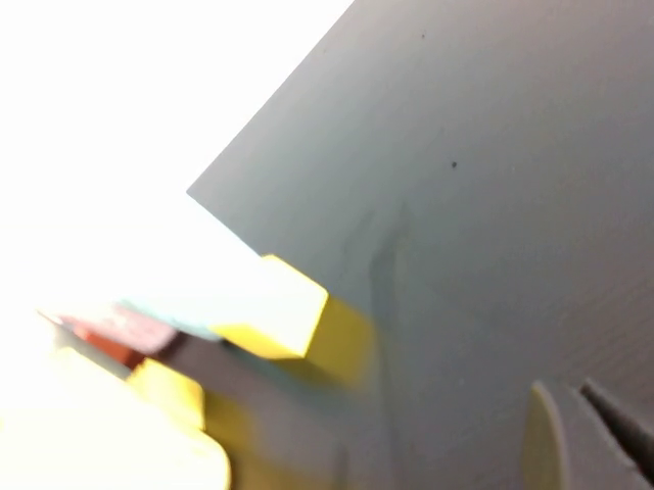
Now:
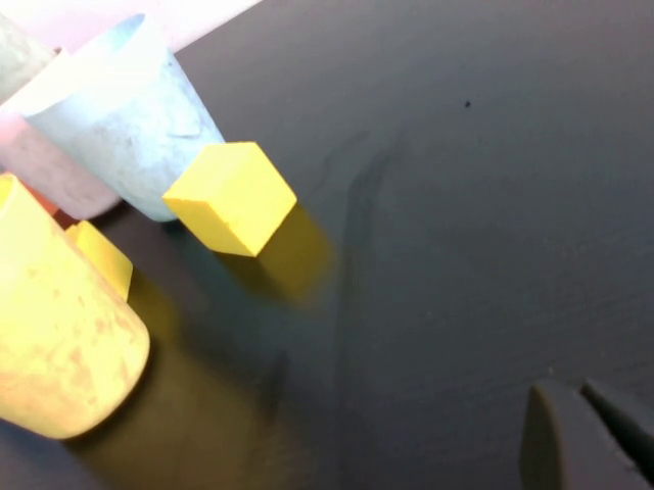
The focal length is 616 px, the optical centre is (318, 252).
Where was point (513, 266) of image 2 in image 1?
[528, 316]
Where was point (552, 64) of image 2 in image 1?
[518, 107]
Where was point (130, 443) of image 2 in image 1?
out of view
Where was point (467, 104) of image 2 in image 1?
[454, 165]
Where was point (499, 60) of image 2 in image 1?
[471, 114]
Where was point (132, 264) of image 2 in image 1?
[202, 388]
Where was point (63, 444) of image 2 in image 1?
out of view
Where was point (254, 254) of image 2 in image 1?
[302, 356]
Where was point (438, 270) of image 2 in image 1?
[463, 333]
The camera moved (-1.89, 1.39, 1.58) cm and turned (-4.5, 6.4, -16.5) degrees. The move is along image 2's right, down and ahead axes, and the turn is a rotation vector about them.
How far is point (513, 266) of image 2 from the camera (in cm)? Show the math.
In image 1: (528, 316)
Lens distortion: small
With the camera's turn undone = (528, 316) rotated by (4.5, -6.4, 16.5) degrees = (434, 312)
Shift in x = 434 - 513 = -79 px
Pixels from centre = 434 - 318 = 116 px
Depth = (focal length · move right - pixels from centre · move ahead) / shift = (616 · (-1.89) - 116 · 1.58) / (-79) = (-1164.24 - 183.28) / (-79) = -1347.52 / (-79) = 17.1 cm
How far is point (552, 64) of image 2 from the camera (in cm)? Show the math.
In image 1: (518, 107)
Lens distortion: small
With the camera's turn undone = (518, 107) rotated by (4.5, -6.4, 16.5) degrees = (487, 114)
Shift in x = 487 - 552 = -65 px
Pixels from centre = 487 - 318 = 169 px
Depth = (focal length · move right - pixels from centre · move ahead) / shift = (616 · (-1.89) - 169 · 1.58) / (-65) = (-1164.24 - 267.02) / (-65) = -1431.26 / (-65) = 22.0 cm
